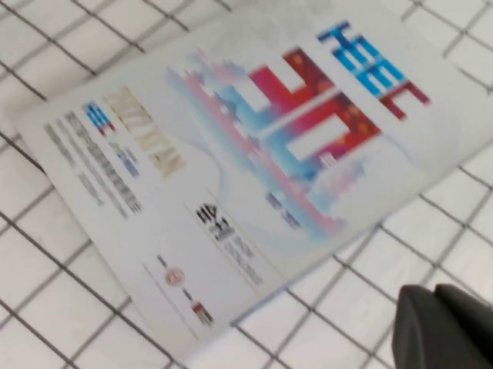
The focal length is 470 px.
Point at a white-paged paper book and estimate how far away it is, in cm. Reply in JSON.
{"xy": [218, 163], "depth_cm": 33.3}
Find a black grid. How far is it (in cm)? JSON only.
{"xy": [91, 13], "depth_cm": 37.3}
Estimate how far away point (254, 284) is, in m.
0.299
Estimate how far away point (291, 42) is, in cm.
38.1
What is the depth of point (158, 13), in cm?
38.2
